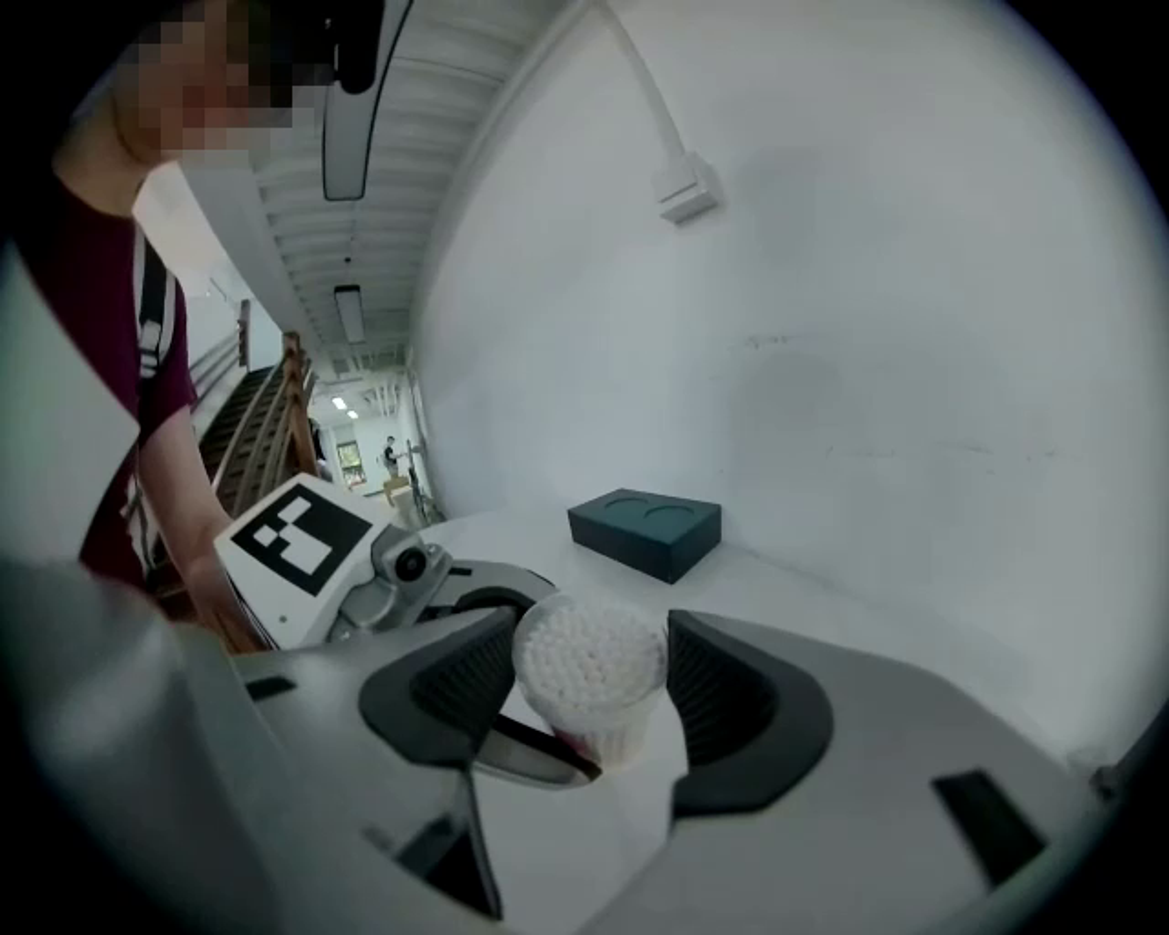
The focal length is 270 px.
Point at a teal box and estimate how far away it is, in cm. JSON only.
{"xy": [643, 528], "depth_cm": 39.7}
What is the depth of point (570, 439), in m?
0.70
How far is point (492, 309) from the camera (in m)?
0.90
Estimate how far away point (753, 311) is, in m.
0.31
